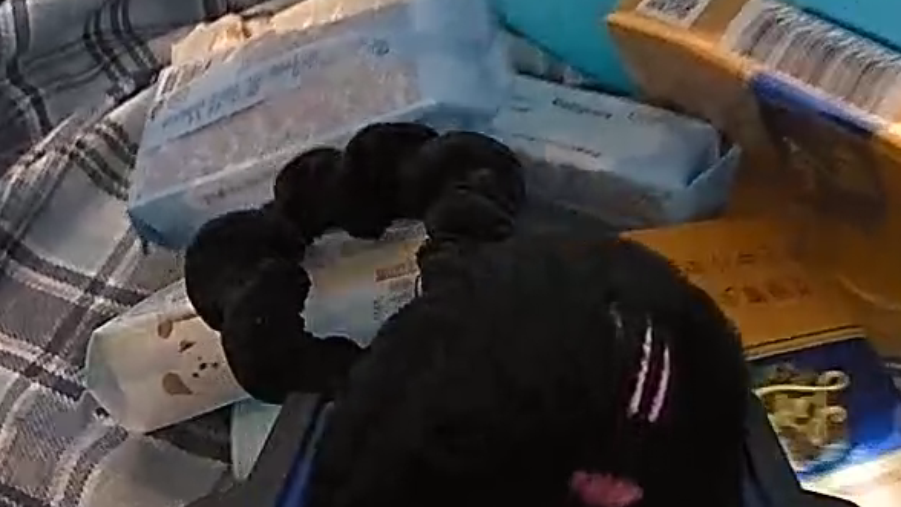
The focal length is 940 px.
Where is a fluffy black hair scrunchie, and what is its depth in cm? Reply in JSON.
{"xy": [524, 467], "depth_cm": 9.4}
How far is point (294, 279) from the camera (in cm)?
13.5
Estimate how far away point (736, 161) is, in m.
0.185
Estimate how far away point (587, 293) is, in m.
0.101
